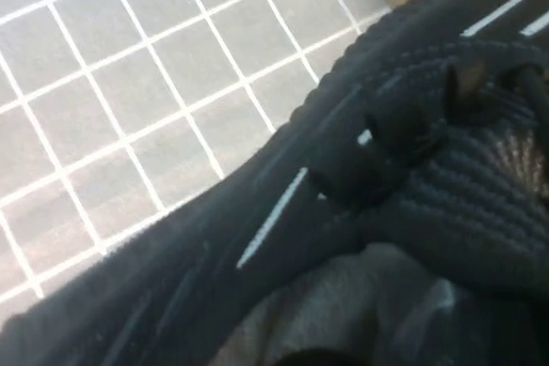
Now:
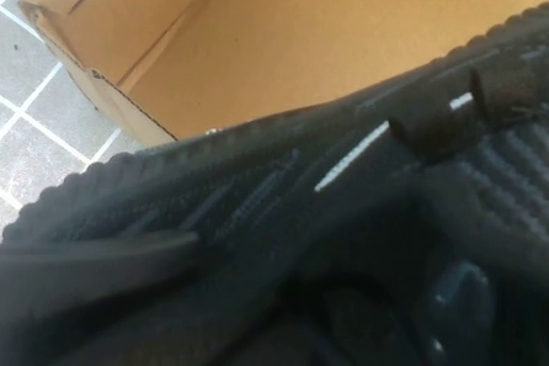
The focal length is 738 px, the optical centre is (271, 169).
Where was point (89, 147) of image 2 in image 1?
[359, 13]
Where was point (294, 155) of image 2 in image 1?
moved
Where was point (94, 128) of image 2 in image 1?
[368, 0]
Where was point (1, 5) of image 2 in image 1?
out of view
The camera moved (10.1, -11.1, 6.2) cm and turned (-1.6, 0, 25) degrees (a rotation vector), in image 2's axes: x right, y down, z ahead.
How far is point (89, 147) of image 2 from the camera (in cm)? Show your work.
Match in image 1: (359, 13)
Lens distortion: small
With the camera's turn undone = (359, 13) rotated by (1.6, 0, -25) degrees = (280, -31)
Shift in x = 280 - 89 = 191 px
Pixels from centre = 280 - 271 = 9 px
Depth = (focal length × move right - pixels from centre × move ahead) / shift = (738 × 10.1 - 9 × 6.2) / 191 = (7453.8 - 55.8) / 191 = 7398 / 191 = 38.7 cm
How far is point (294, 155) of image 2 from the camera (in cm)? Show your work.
Match in image 1: it moved, so can't triangulate
Depth by eye ≈ 11.5 cm
